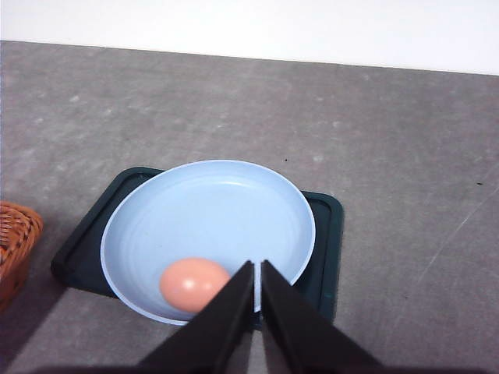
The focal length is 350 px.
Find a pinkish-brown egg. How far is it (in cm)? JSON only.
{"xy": [192, 283], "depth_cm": 27.9}
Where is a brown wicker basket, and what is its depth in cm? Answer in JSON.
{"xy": [12, 233], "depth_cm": 31.9}
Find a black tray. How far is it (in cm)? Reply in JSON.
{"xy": [85, 241], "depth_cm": 36.3}
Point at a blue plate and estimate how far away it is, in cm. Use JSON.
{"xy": [210, 209], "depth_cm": 38.3}
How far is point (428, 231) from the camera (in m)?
0.36
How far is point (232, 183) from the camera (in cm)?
40.2
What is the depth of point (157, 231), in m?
0.36
